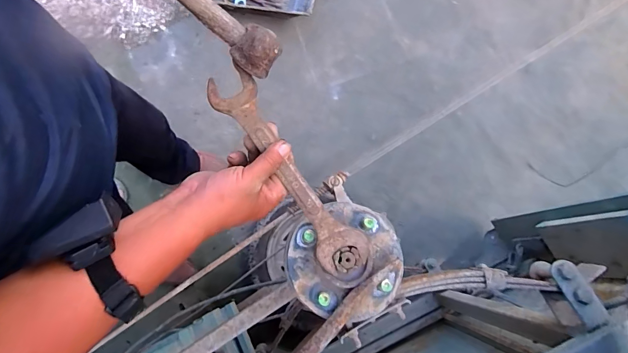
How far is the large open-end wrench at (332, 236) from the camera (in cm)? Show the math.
Edge pixels: (212, 79), (359, 283)
True size parallel to the image plane ≈ 27.9 cm
Size in pixels = √((359 - 212)² + (283 - 79)²) = 251 px
Focal length ≈ 350 px
Depth = focal length · true size / size in pixels = 350 · 27.9 / 251 = 38.9 cm
